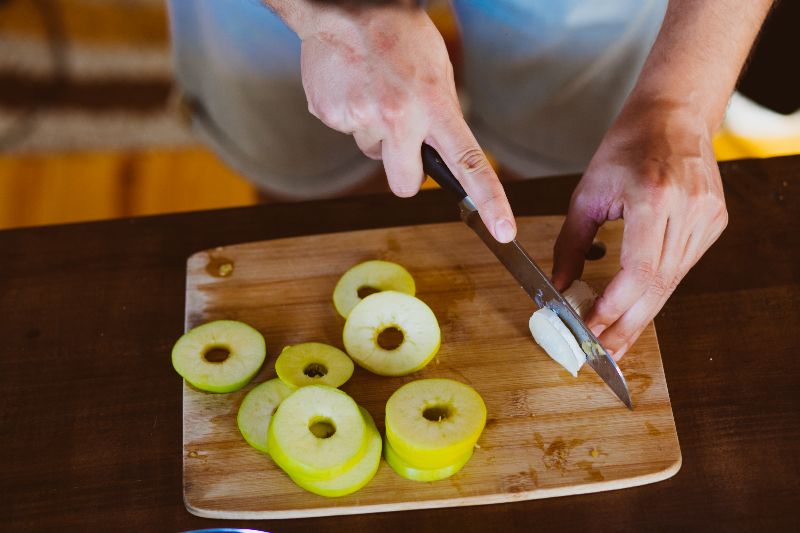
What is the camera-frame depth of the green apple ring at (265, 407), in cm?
95.4
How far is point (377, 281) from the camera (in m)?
1.018
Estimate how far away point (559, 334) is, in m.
0.963
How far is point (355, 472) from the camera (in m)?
0.923
